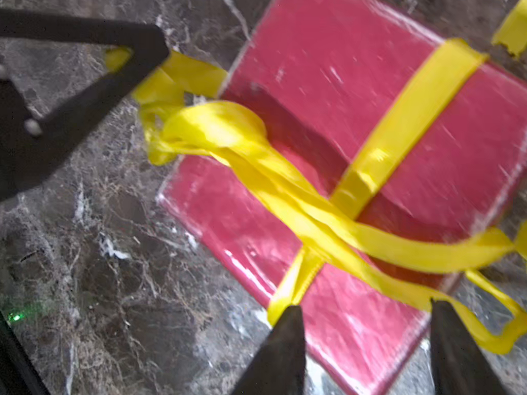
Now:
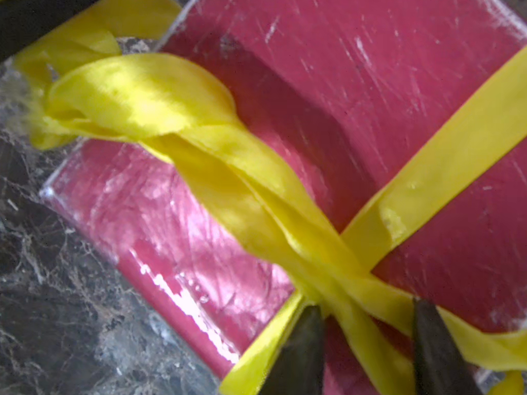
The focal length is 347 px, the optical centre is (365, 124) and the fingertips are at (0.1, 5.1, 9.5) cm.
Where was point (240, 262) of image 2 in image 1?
[274, 226]
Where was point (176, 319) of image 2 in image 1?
[237, 273]
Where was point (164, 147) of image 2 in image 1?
[224, 154]
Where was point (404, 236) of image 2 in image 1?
[375, 191]
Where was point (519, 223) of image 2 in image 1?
[452, 169]
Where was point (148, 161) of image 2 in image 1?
[216, 167]
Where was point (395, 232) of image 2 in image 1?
[369, 189]
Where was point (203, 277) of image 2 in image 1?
[251, 239]
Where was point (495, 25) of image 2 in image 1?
[415, 40]
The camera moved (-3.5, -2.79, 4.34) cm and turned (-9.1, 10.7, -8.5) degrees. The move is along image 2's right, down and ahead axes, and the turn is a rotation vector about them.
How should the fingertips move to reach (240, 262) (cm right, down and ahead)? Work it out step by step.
Match in image 1: (274, 226)
Lens distortion: small
Corrected for the turn = (274, 226) rotated by (9.1, -10.7, 8.5) degrees = (194, 154)
Parallax in y = 154 - 262 = -108 px
Pixels from centre = 154 - 124 = 30 px
Depth = (focal length * move down - pixels from centre * move ahead) / parallax = (347 * (-2.79) - 30 * 4.34) / (-108) = (-968.13 - 130.2) / (-108) = -1098.33 / (-108) = 10.2 cm
Right of the camera: about -3.7 cm
Down from the camera: about 3.8 cm
Offset = (right, down, depth) - fingertips = (-3.7, 3.8, 10.2) - (0.1, 5.1, 9.5) = (-3.8, -1.3, 0.7) cm
If I closed now, would that point be between the fingertips? maybe
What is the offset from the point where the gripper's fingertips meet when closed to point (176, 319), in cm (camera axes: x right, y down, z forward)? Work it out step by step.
Match in image 1: (237, 273)
Lens distortion: small
Corrected for the turn = (237, 273) rotated by (9.1, -10.7, 8.5) degrees = (148, 196)
Parallax in y = 196 - 319 = -123 px
Pixels from centre = 196 - 124 = 72 px
Depth = (focal length * move down - pixels from centre * move ahead) / parallax = (347 * (-2.79) - 72 * 4.34) / (-123) = (-968.13 - 312.48) / (-123) = -1280.61 / (-123) = 10.4 cm
Right of the camera: about -5.7 cm
Down from the camera: about 5.5 cm
Offset = (right, down, depth) - fingertips = (-5.7, 5.5, 10.4) - (0.1, 5.1, 9.5) = (-5.8, 0.4, 0.9) cm
If I closed now, would that point be between the fingertips? no
